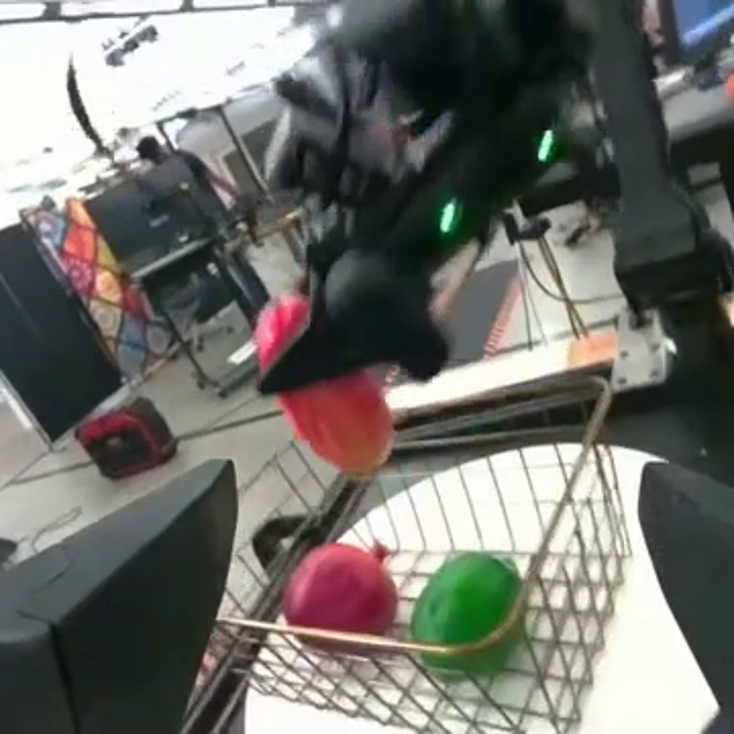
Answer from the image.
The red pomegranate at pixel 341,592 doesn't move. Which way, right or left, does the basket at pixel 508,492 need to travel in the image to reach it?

Left.

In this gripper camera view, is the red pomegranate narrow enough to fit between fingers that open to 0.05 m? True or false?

False.

